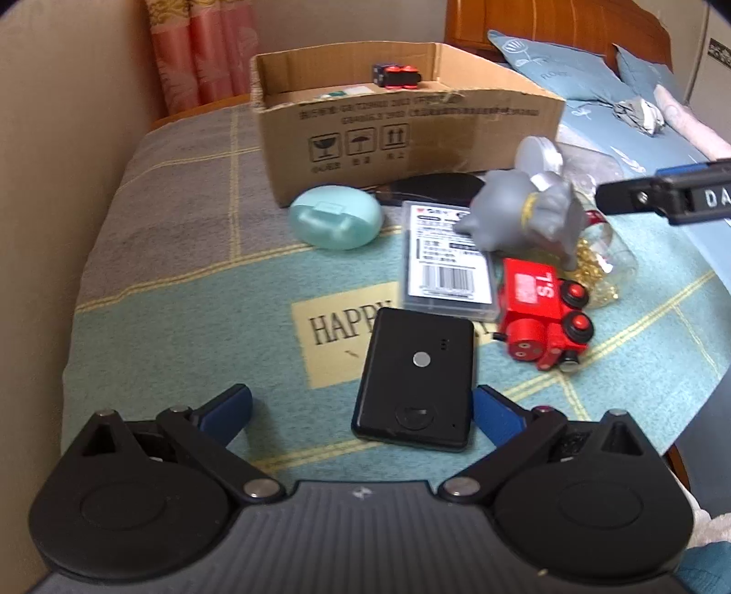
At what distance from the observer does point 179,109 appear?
0.467 meters

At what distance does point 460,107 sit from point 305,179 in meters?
0.121

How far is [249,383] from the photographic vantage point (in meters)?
0.158

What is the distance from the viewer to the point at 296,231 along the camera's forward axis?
0.206 metres

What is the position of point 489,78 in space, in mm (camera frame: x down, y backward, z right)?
(-254, -296, 143)

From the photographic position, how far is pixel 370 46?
1.131 feet

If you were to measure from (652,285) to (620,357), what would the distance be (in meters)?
0.093

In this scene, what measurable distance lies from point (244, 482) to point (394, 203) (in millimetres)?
209

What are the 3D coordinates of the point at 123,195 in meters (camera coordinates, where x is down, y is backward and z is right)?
(-0.106, -0.254, -0.227)

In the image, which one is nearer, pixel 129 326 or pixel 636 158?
pixel 129 326

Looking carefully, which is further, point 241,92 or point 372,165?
point 241,92

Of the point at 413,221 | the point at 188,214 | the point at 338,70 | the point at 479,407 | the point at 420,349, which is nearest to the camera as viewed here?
the point at 479,407

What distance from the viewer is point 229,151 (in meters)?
0.291

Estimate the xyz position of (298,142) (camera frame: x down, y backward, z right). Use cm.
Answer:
(-10.3, -19.3, -4.0)

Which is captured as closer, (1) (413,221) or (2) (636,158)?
(1) (413,221)

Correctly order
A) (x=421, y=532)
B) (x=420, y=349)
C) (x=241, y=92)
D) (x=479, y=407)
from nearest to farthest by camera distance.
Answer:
(x=421, y=532), (x=479, y=407), (x=420, y=349), (x=241, y=92)

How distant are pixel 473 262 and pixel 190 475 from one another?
0.177m

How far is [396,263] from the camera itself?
0.204 m

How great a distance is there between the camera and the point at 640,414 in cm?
13.7

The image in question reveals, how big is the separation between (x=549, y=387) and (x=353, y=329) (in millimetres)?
108

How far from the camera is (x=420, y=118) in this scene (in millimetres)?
204

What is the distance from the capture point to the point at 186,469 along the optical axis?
6.0 cm

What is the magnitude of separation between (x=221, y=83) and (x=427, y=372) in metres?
0.600
